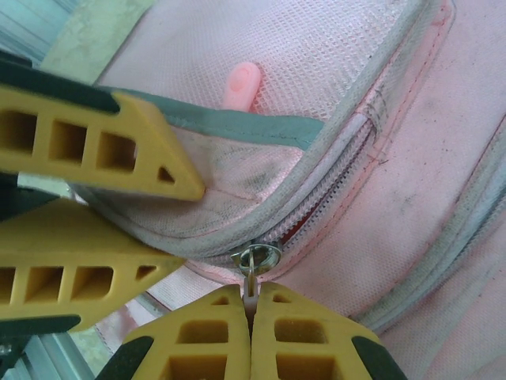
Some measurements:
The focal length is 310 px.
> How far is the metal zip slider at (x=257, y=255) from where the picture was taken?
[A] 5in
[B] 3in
[B]
